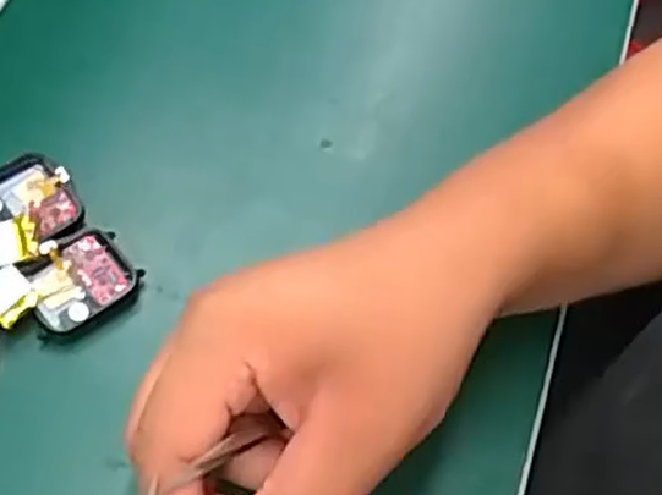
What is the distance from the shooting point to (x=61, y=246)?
0.35 metres

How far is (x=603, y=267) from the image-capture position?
0.33 m

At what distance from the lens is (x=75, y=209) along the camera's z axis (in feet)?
1.18

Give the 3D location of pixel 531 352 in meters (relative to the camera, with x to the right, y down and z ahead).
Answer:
(0.074, 0.040, 0.341)

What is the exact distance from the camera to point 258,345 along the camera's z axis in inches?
9.90

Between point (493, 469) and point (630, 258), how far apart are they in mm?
93

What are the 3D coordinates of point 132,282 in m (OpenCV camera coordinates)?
(-0.081, 0.015, 0.347)

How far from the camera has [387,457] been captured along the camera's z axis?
0.25 metres

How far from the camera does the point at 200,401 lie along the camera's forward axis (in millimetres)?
249

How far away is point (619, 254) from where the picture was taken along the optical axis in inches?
12.86

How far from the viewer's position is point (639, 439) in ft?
0.98

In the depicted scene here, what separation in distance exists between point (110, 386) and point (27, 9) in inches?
8.11

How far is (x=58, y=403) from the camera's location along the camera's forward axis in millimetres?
327

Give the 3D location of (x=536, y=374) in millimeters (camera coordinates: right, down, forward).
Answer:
(76, 48, 341)

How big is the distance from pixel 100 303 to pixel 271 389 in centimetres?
11.5
